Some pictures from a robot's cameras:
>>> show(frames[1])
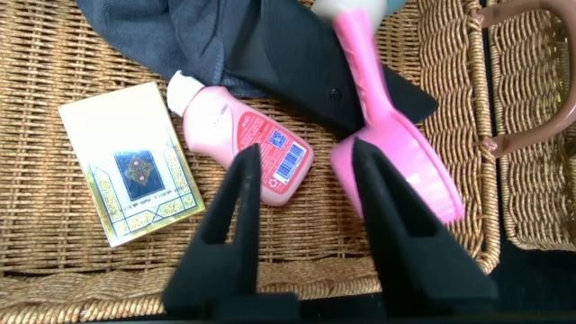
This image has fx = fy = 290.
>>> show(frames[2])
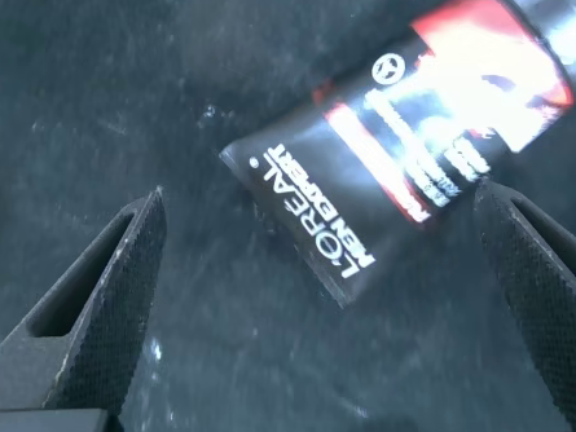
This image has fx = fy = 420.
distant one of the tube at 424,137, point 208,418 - point 208,418
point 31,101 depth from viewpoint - 16.9 centimetres
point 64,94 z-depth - 16.7 centimetres
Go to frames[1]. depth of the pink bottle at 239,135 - 19.9 centimetres
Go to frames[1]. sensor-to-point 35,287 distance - 16.6 centimetres
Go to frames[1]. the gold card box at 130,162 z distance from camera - 19.0 centimetres
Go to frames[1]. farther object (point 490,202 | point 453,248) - point 490,202
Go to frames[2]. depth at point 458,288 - 16.0 centimetres
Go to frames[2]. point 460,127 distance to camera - 12.2 centimetres
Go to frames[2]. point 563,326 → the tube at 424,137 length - 6.5 centimetres
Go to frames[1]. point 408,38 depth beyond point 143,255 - 8.2 centimetres
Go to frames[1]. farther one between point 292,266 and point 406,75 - point 406,75
